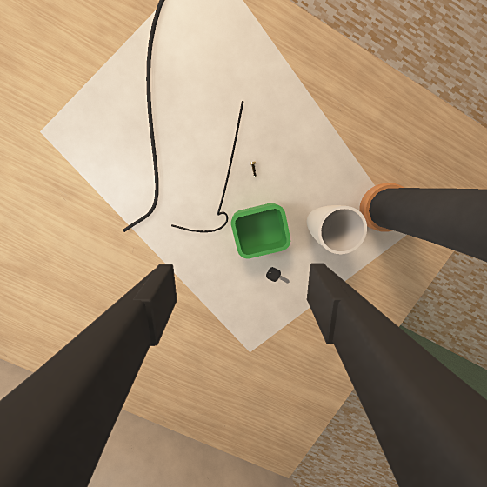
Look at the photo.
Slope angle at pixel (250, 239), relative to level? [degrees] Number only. 0
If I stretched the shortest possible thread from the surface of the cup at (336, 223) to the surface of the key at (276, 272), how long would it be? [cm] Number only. 10
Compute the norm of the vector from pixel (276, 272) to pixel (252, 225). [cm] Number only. 11
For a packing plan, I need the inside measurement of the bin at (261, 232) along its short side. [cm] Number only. 7
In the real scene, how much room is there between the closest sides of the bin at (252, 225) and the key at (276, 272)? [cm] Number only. 4
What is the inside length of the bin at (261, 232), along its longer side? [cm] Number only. 8
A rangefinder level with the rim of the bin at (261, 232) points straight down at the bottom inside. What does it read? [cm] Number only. 5
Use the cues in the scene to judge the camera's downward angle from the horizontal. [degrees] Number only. 78
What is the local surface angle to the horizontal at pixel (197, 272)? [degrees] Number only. 0
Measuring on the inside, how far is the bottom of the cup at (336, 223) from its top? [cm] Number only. 11
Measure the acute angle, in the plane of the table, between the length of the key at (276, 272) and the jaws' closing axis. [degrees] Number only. 27
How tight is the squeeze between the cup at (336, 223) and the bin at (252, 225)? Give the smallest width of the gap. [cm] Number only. 4
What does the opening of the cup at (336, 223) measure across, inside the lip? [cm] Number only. 6
